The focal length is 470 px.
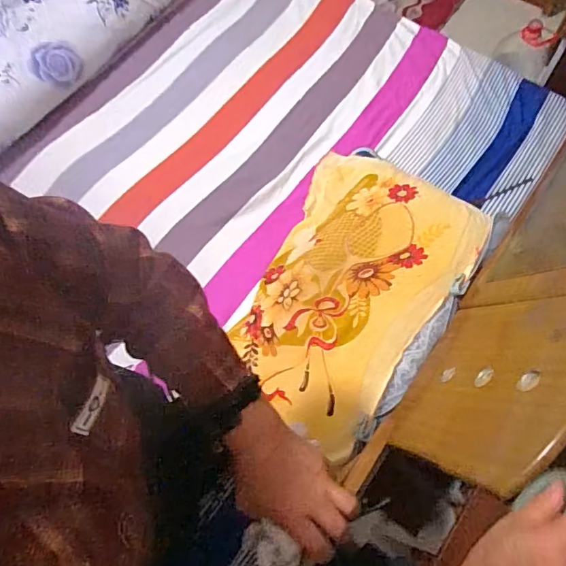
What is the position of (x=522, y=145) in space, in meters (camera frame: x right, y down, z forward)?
(0.617, -0.354, 1.204)

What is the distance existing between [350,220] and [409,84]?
21.88 inches

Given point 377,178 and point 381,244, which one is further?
point 377,178

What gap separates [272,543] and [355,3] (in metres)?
1.462

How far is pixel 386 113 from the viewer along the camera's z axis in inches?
48.78

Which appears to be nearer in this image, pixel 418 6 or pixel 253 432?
pixel 253 432

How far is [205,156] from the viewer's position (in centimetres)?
124.3

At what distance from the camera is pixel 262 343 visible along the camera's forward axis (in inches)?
36.01

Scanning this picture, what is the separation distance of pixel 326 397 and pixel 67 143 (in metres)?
0.981

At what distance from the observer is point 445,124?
4.096ft

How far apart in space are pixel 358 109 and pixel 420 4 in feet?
3.591

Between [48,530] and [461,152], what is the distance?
4.028 feet

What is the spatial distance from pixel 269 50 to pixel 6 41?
708mm

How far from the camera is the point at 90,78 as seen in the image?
1253 mm

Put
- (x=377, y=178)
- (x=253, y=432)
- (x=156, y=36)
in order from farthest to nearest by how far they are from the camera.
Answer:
(x=156, y=36), (x=377, y=178), (x=253, y=432)

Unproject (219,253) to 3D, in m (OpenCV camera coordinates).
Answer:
(-0.149, -0.069, 1.095)

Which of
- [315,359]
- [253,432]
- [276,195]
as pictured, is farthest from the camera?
[276,195]

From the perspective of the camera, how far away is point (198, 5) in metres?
1.398

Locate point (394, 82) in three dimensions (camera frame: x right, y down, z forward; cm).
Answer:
(30.9, -55.3, 128.7)

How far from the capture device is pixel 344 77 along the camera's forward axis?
4.261ft

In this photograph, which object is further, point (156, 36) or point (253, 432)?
point (156, 36)

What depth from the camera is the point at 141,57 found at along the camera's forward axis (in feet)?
4.347

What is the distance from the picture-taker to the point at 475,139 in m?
1.230
